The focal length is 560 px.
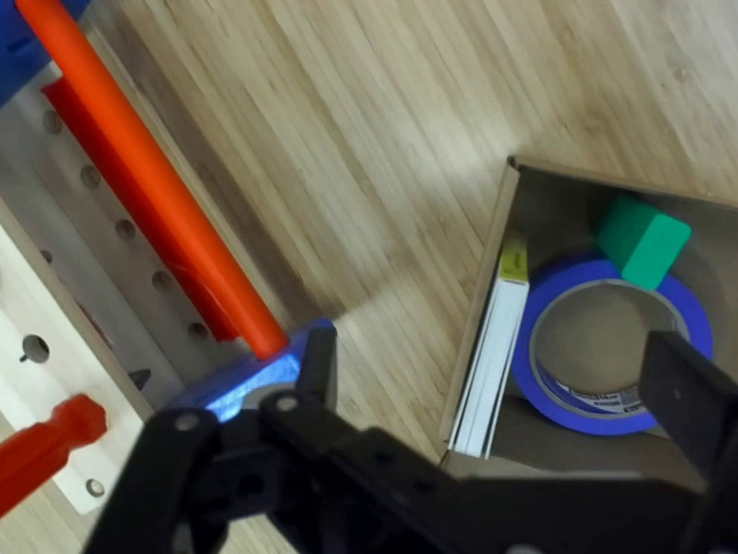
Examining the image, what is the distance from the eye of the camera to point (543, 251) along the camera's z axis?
12.63 inches

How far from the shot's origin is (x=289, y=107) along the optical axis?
336 millimetres

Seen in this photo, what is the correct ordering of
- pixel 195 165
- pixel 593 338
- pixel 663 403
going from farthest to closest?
pixel 195 165, pixel 593 338, pixel 663 403

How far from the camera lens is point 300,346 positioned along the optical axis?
11.42 inches

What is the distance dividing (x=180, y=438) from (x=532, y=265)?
0.844 ft

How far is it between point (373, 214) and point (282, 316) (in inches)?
3.70

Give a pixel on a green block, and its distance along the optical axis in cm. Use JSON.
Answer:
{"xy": [645, 243], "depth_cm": 21.9}

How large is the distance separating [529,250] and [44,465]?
0.259 meters

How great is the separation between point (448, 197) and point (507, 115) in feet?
0.181

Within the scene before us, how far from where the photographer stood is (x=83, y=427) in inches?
10.45

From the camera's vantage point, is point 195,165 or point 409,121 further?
point 195,165

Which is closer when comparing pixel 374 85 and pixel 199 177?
pixel 374 85

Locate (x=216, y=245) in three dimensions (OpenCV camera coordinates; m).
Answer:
(-0.083, -0.017, 0.310)

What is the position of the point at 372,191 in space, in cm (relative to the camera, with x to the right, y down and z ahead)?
(0.2, -5.1, 33.7)

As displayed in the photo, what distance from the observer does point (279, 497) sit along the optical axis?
117 millimetres

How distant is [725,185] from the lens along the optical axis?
0.952ft

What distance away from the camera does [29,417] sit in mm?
286

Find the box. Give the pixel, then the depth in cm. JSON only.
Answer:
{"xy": [491, 362], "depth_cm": 23.5}

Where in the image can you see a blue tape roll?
(524,347)

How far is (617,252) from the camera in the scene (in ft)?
0.805
